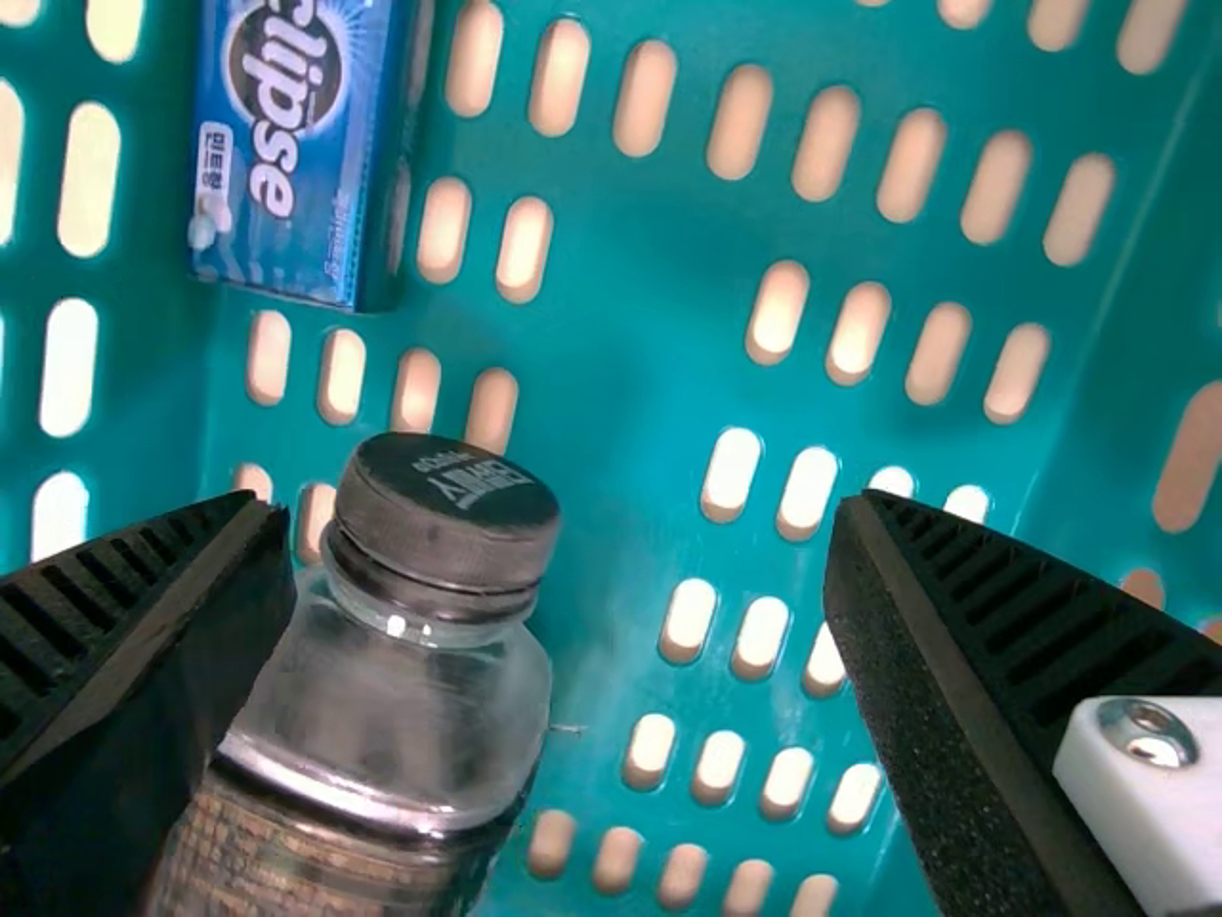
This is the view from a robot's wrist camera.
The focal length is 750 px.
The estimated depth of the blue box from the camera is 13.3 cm.
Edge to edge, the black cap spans 3.8 cm.
